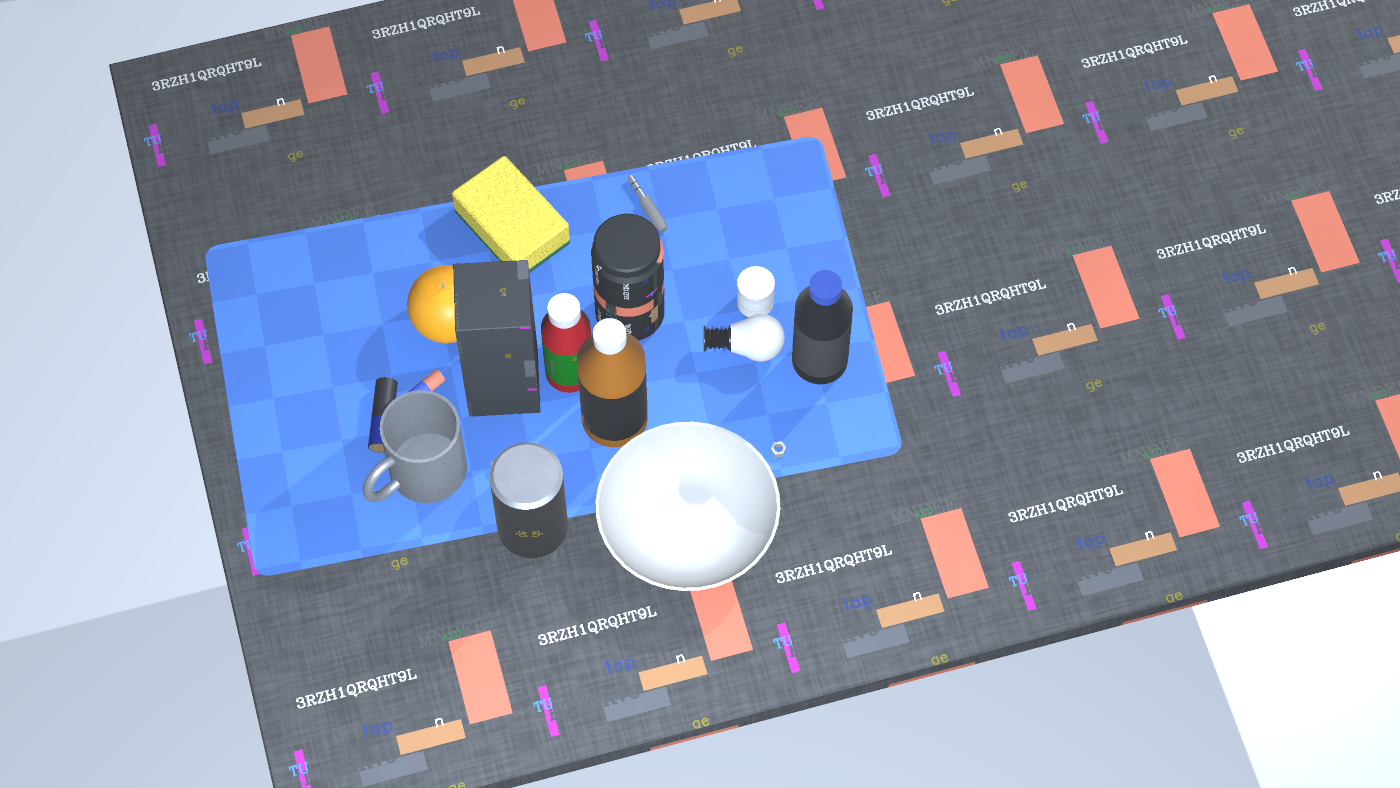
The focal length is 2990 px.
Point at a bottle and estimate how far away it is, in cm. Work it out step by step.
Position in the image: (612, 384)
Endpoints: (579, 384), (646, 381)
Apparent size = √((646 − 579)² + (384 − 381)²) = 67 px
Real size ≈ 6.2 cm
Depth = focal length × real size ÷ apparent size = 2990 × 6.2 ÷ 67 = 276.7 cm
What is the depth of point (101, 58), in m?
4.015
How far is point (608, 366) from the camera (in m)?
2.696
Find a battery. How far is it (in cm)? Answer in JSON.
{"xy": [379, 405], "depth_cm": 281.9}
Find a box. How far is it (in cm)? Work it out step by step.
Position in the image: (496, 337)
Endpoints: (457, 340), (535, 336)
Apparent size = √((535 − 457)² + (340 − 336)²) = 78 px
Real size ≈ 7.0 cm
Depth = focal length × real size ÷ apparent size = 2990 × 7.0 ÷ 78 = 268.3 cm
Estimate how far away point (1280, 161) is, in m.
2.958
